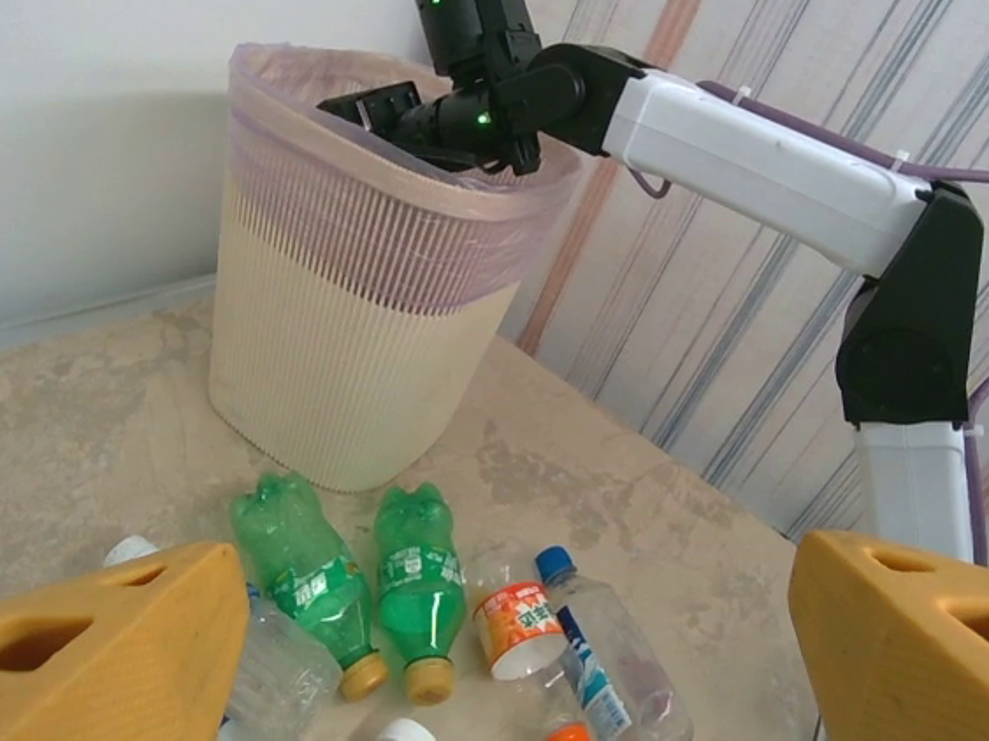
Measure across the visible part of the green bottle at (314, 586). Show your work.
Physical size ≈ 15.5 cm
Opposite edges: (257, 490), (375, 688)
Size in the image = √((375 − 257)² + (688 − 490)²) = 230 px
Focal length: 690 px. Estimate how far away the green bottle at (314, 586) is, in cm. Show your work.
Distance = focal length × physical size / size in the image = 690 × 15.5 / 230 = 46.5 cm
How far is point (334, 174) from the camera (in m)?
0.437
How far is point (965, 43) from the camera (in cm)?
62.2
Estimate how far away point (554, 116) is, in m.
0.420
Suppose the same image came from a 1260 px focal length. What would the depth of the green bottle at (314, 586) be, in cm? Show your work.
Distance = focal length × physical size / size in the image = 1260 × 15.5 / 230 = 84.9 cm
